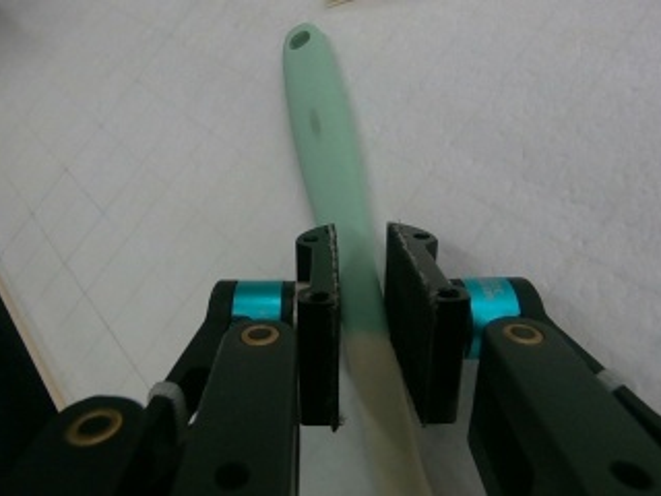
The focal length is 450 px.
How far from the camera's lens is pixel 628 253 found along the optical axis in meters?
0.091

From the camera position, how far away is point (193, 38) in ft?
0.589

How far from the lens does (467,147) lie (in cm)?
11.3

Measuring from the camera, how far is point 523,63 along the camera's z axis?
0.378 feet

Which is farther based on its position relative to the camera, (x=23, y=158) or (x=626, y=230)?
(x=23, y=158)

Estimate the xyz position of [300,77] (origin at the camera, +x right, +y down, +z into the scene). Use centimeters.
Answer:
(-1.0, -5.5, 14.3)

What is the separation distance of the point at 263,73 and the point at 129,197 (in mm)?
66

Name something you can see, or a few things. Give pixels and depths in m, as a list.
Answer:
- green-handled spatula (327, 125): 0.132 m

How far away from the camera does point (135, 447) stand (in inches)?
1.89

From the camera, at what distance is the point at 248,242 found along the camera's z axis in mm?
132

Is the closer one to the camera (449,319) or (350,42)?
(449,319)

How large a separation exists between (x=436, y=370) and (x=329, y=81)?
99 mm

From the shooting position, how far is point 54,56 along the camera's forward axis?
22.6 centimetres

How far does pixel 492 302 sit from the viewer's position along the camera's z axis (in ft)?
0.245

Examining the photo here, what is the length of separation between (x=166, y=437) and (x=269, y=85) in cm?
12.4

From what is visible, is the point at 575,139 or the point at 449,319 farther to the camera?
the point at 575,139

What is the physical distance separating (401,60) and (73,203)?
136 mm

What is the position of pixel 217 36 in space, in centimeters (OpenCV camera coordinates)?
(-4.4, -8.3, 17.3)
